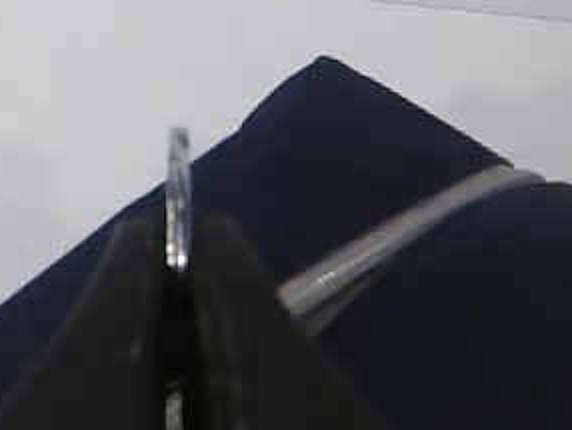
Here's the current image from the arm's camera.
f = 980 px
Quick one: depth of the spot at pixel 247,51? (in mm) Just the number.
632
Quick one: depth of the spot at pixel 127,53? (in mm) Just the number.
665
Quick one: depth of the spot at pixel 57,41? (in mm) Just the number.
699
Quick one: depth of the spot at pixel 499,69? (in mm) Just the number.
562
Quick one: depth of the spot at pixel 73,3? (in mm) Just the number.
727
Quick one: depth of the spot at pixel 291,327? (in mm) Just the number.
93
